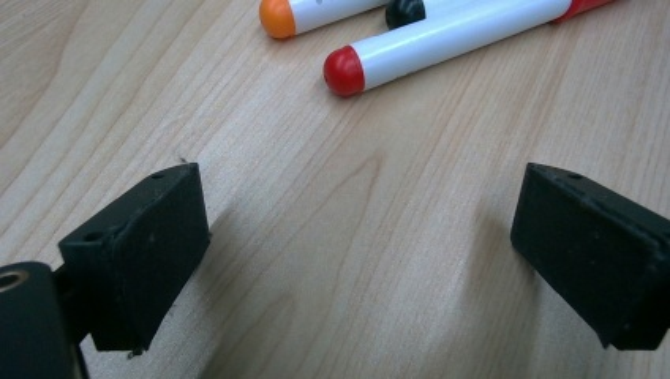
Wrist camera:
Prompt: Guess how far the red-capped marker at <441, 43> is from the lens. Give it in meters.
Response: approximately 0.111 meters

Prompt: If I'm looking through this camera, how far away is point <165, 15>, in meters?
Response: approximately 0.131 meters

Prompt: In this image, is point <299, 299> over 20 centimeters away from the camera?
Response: no

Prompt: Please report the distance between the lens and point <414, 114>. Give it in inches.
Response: approximately 4.5 inches

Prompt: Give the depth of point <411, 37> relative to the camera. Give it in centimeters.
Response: approximately 10.9 centimeters

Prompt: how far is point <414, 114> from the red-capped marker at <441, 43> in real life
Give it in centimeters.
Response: approximately 2.4 centimeters

